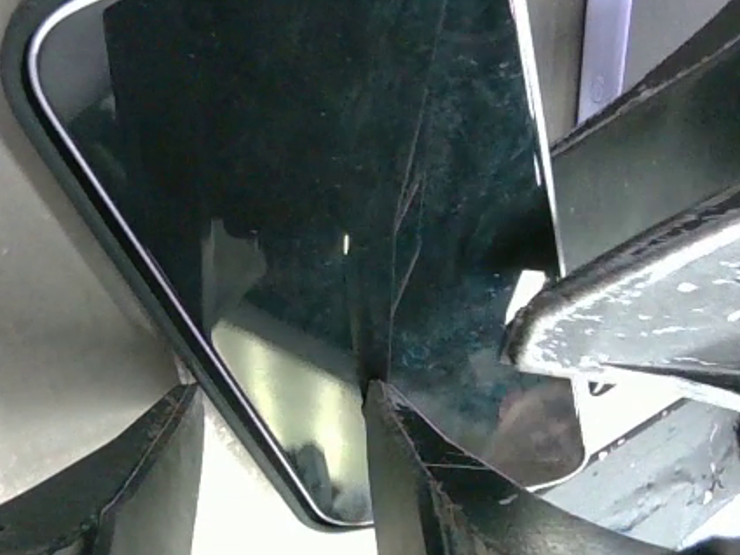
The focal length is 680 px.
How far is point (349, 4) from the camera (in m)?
0.111
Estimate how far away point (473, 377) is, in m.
0.159
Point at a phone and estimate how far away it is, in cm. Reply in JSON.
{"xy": [278, 95], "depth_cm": 11.4}
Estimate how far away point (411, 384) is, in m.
0.155
